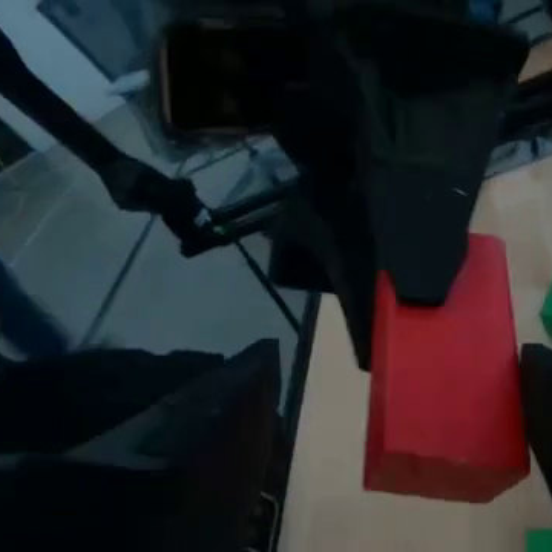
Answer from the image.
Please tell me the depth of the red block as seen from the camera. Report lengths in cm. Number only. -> 9.3
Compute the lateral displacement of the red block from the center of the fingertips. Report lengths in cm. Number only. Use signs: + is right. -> 0.8
